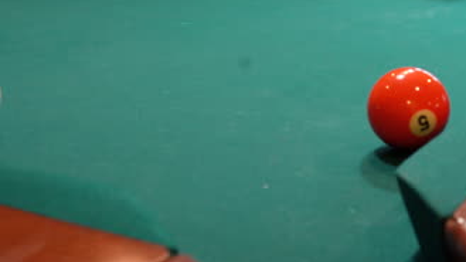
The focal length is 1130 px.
the billiard ball at pixel (408, 108) real width (centimeters): 5.7
depth to the billiard ball at pixel (408, 108) (centimeters): 77.7
